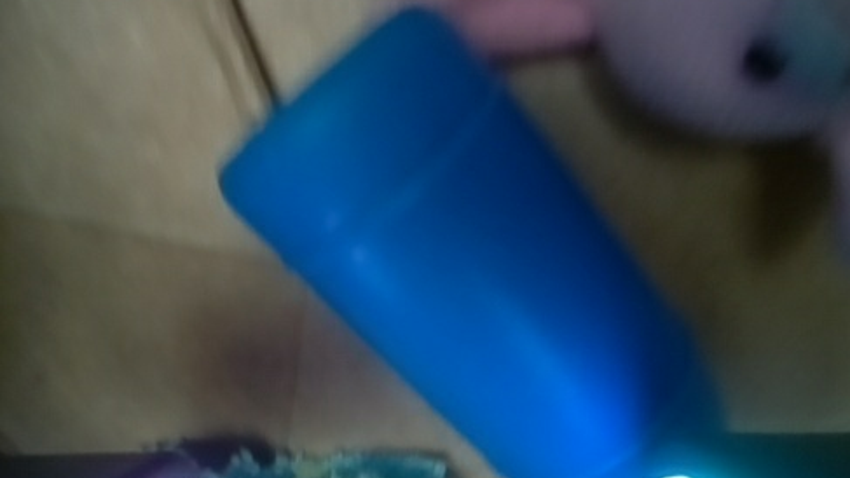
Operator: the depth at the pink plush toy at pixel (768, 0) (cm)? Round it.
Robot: 5cm.
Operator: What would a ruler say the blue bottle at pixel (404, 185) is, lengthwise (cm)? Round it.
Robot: Probably 6cm.
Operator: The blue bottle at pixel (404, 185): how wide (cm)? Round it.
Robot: roughly 3cm
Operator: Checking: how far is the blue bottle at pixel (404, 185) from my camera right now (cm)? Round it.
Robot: The depth is 6cm.
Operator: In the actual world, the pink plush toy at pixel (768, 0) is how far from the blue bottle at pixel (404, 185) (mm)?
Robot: Around 40mm, point to point.
